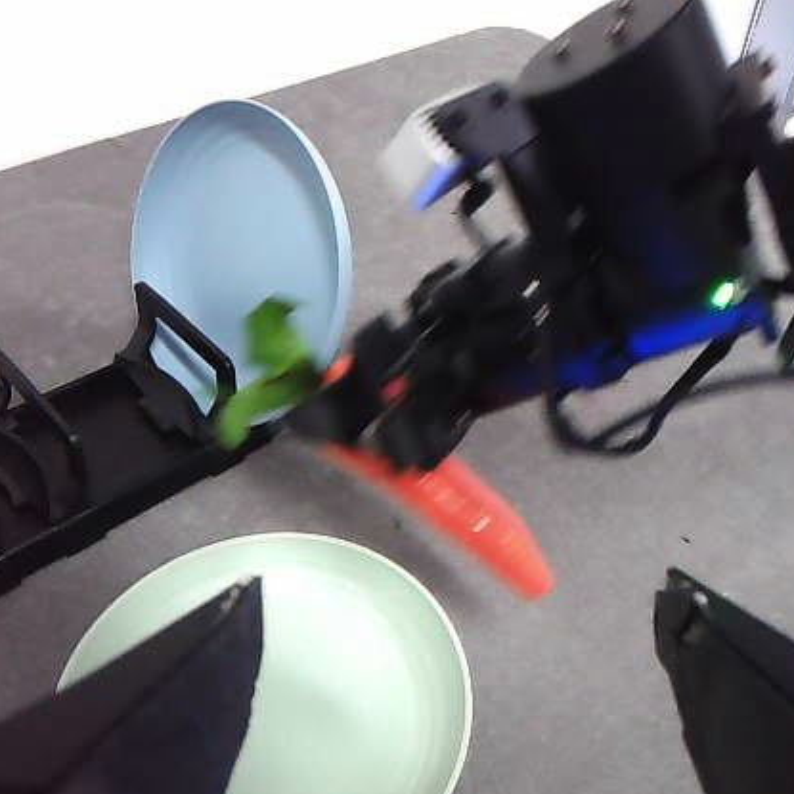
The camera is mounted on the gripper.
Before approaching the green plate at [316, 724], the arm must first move 7.4 centimeters left and 22.2 centimeters down.
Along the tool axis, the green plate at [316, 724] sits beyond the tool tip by 24.3 centimeters.
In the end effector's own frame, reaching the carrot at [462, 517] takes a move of 0.1 centimeters left, 13.9 centimeters down and 30.8 centimeters forward.
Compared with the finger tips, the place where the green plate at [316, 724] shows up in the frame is lower.
